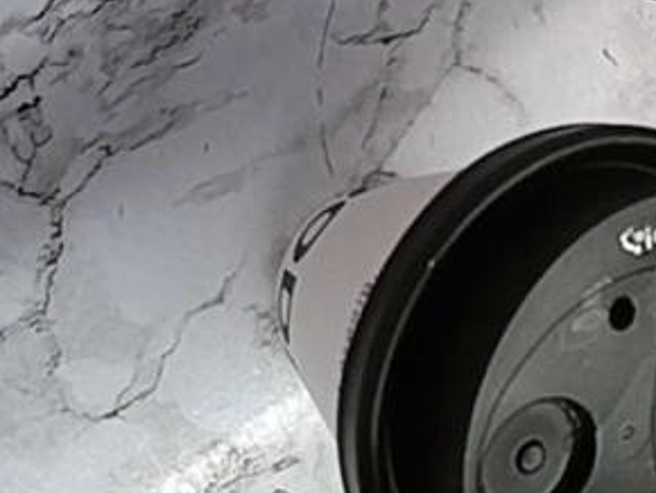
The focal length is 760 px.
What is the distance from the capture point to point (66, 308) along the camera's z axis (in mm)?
196

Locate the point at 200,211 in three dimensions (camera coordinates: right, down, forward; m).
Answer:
(-0.034, -0.009, 0.203)

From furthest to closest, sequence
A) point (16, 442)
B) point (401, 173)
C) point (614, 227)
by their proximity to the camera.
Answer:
1. point (401, 173)
2. point (16, 442)
3. point (614, 227)

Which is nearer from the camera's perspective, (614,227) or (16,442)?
(614,227)

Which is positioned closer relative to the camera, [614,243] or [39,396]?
[614,243]

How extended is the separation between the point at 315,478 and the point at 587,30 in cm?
16.5

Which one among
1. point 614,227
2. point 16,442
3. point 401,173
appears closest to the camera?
point 614,227

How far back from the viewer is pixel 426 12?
0.216m

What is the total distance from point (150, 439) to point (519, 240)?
0.141 m

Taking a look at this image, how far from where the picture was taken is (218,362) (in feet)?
0.688

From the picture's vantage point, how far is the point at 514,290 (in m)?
0.096

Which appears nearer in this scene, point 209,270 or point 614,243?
point 614,243

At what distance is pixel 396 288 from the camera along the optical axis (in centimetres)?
10.5

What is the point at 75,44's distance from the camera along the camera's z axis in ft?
0.617

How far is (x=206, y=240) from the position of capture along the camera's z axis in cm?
20.5

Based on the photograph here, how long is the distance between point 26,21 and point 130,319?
3.31 inches

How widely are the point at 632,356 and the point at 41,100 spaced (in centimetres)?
15.5

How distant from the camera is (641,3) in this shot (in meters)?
0.238

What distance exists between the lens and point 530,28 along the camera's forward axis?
0.742ft

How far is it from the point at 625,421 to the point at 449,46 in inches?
5.61

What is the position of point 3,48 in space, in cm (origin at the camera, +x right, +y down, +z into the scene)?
(-8.5, -5.0, 18.3)

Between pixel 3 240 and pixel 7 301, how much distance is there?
0.016 metres

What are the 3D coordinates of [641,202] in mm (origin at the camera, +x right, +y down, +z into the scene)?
(43, -5, 98)
